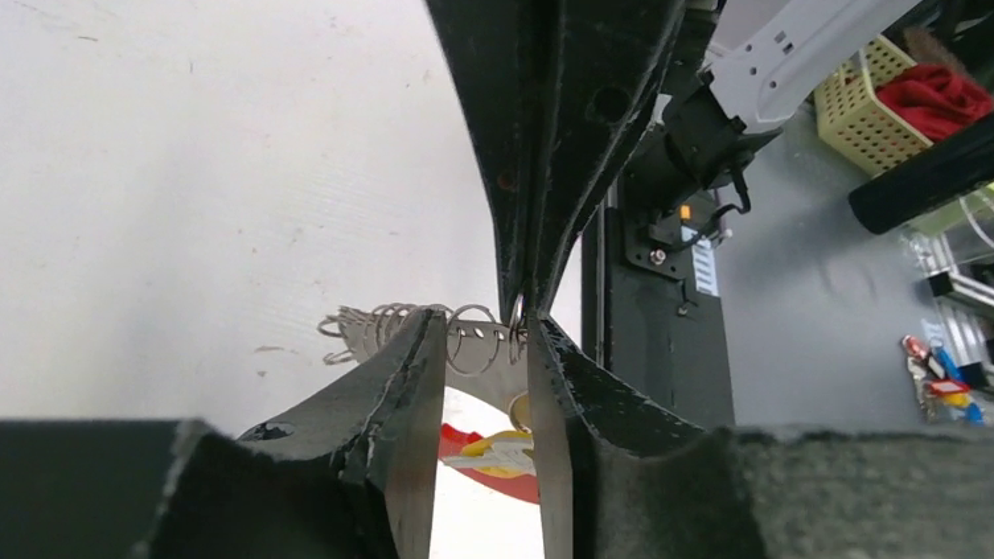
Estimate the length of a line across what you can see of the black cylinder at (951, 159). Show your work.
Actual span ~ 6.7 cm
Edges: (942, 142), (968, 192)
Span in pixels = sqrt((968 - 942)**2 + (192 - 142)**2) = 56 px
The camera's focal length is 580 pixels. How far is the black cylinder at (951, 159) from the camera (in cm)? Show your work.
Distance = focal length * actual span / span in pixels = 580 * 6.7 / 56 = 69.4 cm
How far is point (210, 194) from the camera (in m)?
0.398
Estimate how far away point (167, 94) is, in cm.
41.8
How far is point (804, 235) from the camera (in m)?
0.694
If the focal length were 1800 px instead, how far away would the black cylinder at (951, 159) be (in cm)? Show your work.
Distance = focal length * actual span / span in pixels = 1800 * 6.7 / 56 = 215.4 cm
